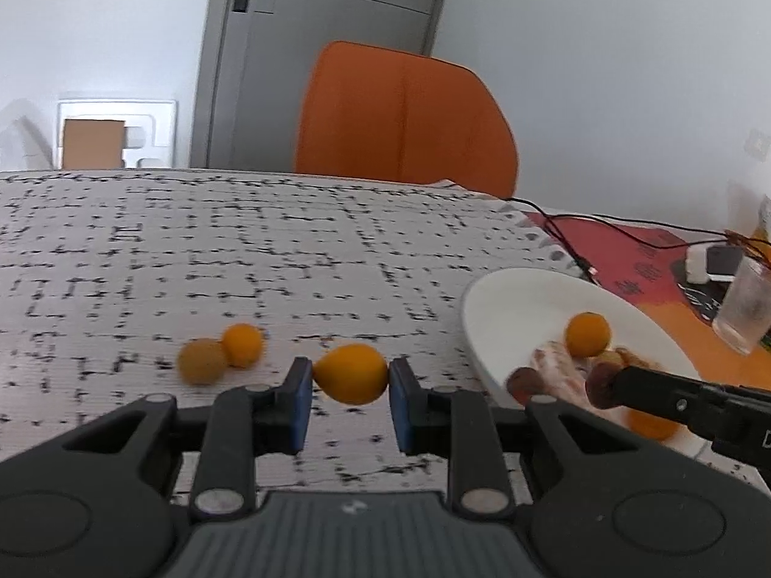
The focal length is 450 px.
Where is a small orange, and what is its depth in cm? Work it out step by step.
Pixel: (243, 344)
Edges: (236, 324), (251, 366)
Size in the image = sqrt((251 - 236)**2 + (366 - 324)**2) = 45 px
True size ~ 2.5 cm
Depth = focal length * true size / size in the image = 450 * 2.5 / 45 = 25.0 cm
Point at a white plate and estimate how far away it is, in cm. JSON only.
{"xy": [516, 300], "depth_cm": 33.4}
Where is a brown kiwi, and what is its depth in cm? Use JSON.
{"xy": [202, 362], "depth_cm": 22.6}
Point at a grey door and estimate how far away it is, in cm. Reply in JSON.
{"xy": [333, 8], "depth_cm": 149.0}
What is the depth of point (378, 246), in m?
0.409
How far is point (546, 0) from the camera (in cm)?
107.9
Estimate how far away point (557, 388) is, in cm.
25.8
